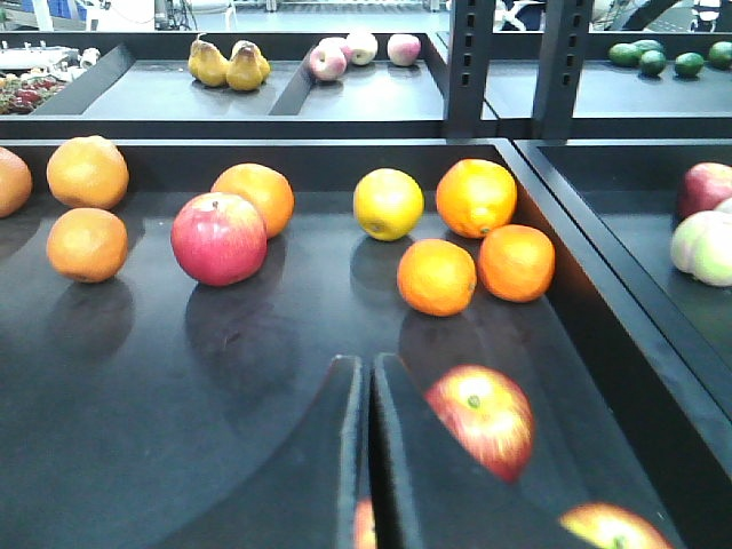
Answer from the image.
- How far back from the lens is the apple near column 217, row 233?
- About 53.3 cm.
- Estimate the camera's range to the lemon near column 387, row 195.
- About 62.1 cm.
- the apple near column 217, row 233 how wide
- About 9.1 cm.
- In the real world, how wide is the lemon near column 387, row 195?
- About 8.0 cm.
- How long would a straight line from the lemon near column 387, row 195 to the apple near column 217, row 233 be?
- About 19.1 cm.
